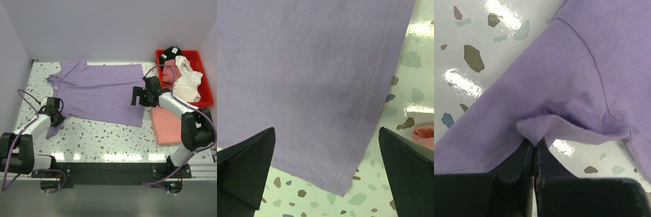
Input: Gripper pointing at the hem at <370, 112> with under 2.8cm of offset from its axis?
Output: No.
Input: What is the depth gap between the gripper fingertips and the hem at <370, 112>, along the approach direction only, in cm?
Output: ~3.9cm.
